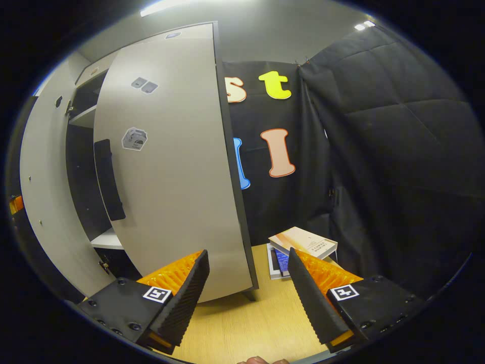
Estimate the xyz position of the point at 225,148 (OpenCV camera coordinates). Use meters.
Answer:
(-0.031, -0.067, 0.281)

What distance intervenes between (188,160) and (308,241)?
584 mm

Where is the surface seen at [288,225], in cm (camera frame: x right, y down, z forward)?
(26.8, 28.8, 87.2)

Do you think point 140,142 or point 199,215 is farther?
point 199,215

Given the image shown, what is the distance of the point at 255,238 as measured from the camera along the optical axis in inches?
32.35

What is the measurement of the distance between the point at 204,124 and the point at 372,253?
38.22 inches

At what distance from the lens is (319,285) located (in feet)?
0.239

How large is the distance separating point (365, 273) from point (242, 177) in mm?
951

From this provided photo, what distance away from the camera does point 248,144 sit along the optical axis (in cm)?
77.8

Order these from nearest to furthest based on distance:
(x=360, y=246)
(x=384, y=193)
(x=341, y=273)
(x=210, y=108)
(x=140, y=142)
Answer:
(x=341, y=273)
(x=140, y=142)
(x=210, y=108)
(x=384, y=193)
(x=360, y=246)

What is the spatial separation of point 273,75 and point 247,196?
34.69 inches

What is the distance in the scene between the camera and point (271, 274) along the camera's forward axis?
521 millimetres

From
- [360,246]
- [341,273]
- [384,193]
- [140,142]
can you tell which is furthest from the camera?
[360,246]

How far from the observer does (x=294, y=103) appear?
835 millimetres

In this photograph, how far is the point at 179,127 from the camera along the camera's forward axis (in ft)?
0.786

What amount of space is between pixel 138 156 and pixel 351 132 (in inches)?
32.66

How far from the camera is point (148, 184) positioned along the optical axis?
0.228m

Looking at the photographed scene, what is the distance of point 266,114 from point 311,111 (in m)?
0.297

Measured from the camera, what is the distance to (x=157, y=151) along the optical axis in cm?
22.9

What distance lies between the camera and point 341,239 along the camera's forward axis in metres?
0.741

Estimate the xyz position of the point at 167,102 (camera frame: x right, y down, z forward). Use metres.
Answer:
(-0.129, -0.155, 0.223)

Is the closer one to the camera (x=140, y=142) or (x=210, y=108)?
(x=140, y=142)

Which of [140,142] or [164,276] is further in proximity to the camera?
[140,142]
